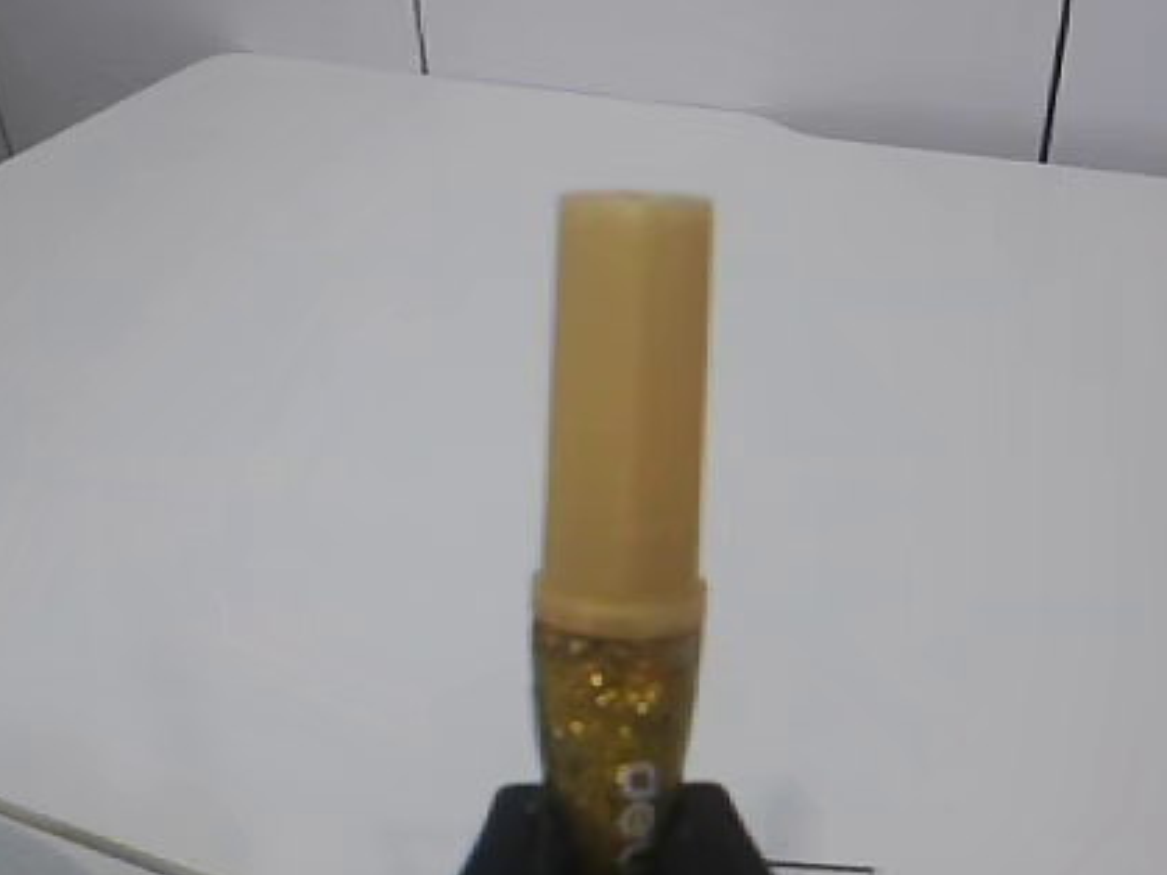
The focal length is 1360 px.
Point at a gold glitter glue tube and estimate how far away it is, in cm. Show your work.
Pixel: (619, 589)
Opposite edges: (538, 723), (688, 729)
Apparent size = sqrt((688 - 538)^2 + (729 - 723)^2) = 150 px
Real size: about 1.2 cm
Depth = focal length * real size / apparent size = 1360 * 1.2 / 150 = 10.9 cm
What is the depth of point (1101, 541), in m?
0.488
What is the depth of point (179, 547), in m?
0.517
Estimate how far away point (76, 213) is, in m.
0.773
